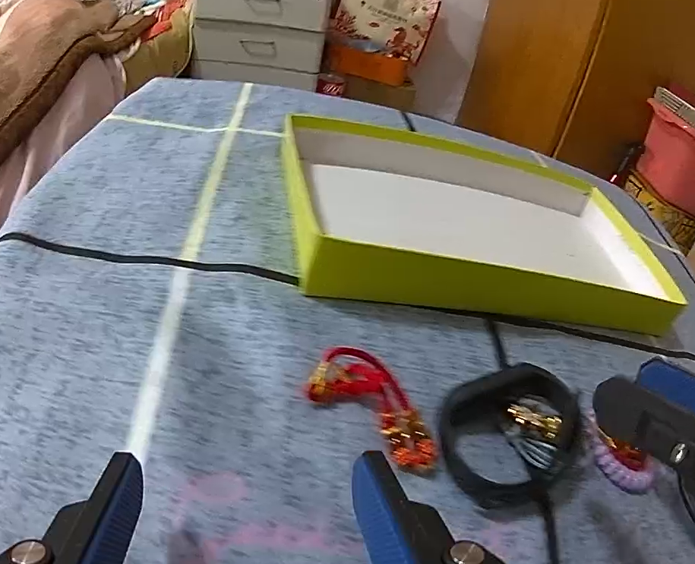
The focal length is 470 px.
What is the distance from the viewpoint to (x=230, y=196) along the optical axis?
0.871 feet

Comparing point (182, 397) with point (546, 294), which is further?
point (546, 294)

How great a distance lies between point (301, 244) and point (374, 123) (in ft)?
0.774

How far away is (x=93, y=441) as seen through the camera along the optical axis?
133 millimetres

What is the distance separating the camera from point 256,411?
164mm

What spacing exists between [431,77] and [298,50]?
0.718 meters

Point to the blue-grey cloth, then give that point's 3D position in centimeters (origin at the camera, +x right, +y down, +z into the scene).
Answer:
(23, 389), at (-11.7, 3.7, 13.8)

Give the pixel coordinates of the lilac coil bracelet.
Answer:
(618, 470)

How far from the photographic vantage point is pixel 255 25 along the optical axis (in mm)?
1198

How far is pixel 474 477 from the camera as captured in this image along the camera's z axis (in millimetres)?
160

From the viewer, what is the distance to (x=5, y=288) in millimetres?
164

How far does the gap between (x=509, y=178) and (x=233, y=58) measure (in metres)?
1.163

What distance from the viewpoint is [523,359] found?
225mm

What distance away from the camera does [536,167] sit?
14.28 inches

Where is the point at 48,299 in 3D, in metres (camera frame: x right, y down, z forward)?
(-0.125, 0.005, 0.168)

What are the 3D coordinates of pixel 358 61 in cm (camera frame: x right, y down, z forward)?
(7.3, -77.6, 152.2)

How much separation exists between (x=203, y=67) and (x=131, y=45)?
368 mm

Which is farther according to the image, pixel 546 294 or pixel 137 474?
pixel 546 294

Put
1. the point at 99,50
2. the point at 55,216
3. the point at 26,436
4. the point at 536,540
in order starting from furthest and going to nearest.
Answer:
the point at 99,50, the point at 55,216, the point at 536,540, the point at 26,436
